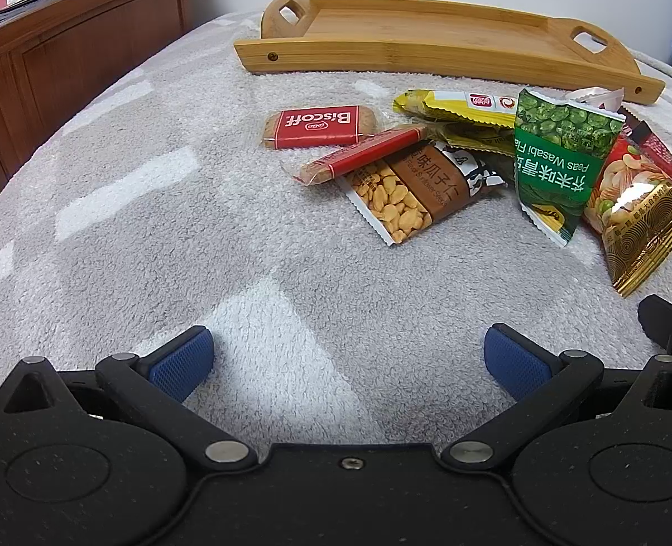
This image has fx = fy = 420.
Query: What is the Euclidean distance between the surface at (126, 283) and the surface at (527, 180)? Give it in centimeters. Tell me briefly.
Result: The surface at (126, 283) and the surface at (527, 180) are 18.9cm apart.
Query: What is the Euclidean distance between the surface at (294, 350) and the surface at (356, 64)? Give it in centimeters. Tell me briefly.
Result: The surface at (294, 350) and the surface at (356, 64) are 23.6cm apart.
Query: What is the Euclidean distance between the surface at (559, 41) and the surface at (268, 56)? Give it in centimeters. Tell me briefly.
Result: The surface at (559, 41) and the surface at (268, 56) are 35.8cm apart.
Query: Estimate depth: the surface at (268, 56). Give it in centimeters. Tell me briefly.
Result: The surface at (268, 56) is at a depth of 29.1cm.
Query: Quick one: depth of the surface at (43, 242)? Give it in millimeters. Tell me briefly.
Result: From where the picture was taken, the surface at (43, 242) is about 196mm away.
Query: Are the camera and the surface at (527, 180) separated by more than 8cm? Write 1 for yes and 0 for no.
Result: 1
